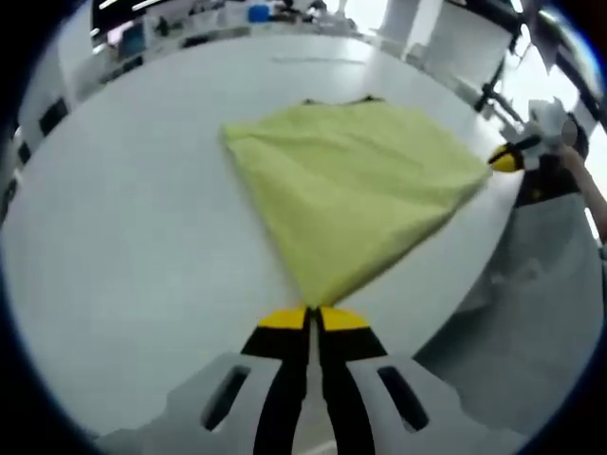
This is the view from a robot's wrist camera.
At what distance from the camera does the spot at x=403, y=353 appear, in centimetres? 11.6 centimetres
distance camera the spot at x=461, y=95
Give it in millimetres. 1373 millimetres
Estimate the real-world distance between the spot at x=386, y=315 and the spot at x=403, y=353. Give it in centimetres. 3.5 centimetres
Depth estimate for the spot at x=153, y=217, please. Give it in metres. 0.144 metres
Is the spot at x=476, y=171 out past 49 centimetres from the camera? no
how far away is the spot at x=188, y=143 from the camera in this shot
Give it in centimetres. 19.4 centimetres
